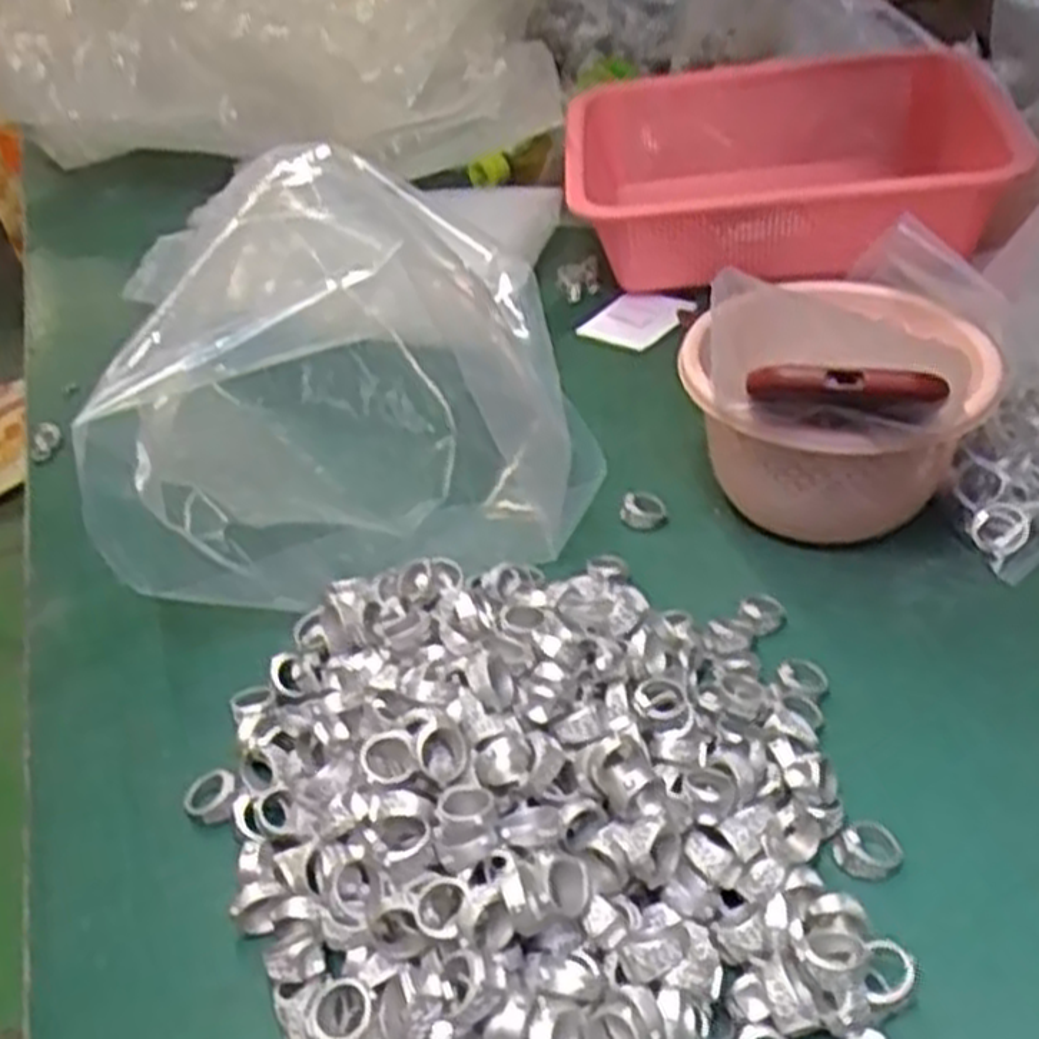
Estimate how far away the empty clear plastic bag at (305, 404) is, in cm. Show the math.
Opposite edges: (72, 444), (598, 444)
True span: about 27.1 cm
Span in pixels = 598 - 72 = 526 px
Focal length: about 1120 px
Depth = focal length * true span / span in pixels = 1120 * 27.1 / 526 = 57.7 cm
